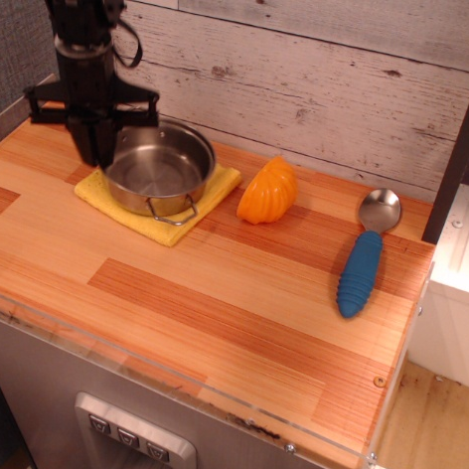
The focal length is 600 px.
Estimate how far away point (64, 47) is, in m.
0.417
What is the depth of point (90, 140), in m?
0.497
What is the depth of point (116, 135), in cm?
47.4
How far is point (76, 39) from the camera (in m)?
0.414
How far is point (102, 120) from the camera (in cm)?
46.5
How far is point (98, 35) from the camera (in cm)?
41.3
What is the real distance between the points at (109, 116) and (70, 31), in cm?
7.4
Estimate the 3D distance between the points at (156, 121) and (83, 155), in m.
0.067
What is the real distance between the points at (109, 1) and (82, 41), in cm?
3.3
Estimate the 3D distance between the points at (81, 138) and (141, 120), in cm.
4.9
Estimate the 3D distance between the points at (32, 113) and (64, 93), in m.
0.033
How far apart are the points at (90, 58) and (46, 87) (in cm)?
6.3
